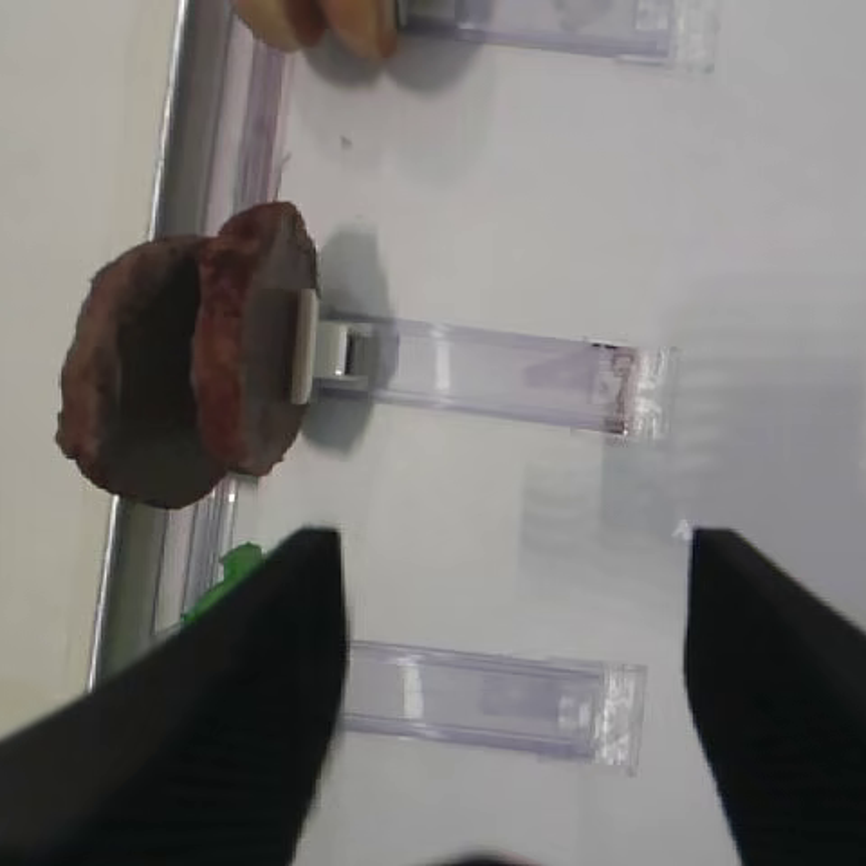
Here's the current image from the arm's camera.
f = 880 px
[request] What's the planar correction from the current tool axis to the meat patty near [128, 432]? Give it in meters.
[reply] Left: 0.116m / down: 0.038m
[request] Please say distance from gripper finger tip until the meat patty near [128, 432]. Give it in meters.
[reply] Approximately 0.188m
